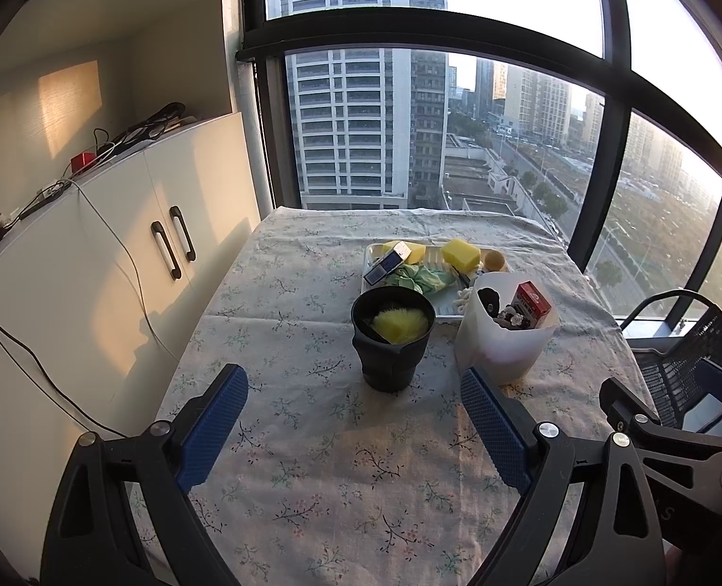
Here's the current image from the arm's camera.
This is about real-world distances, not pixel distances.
From the point at (557, 412) to the point at (200, 67) it is 107.5 centimetres.
As the crow flies, the point at (222, 77) to the point at (558, 146) is 109.8 centimetres.
The depth of the point at (489, 92) is 70.2 centimetres.
